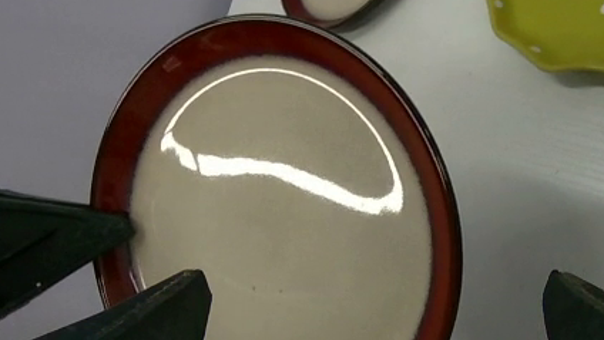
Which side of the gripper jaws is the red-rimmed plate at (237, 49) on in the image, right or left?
left
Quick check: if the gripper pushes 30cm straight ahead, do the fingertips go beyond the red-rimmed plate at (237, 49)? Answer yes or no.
yes
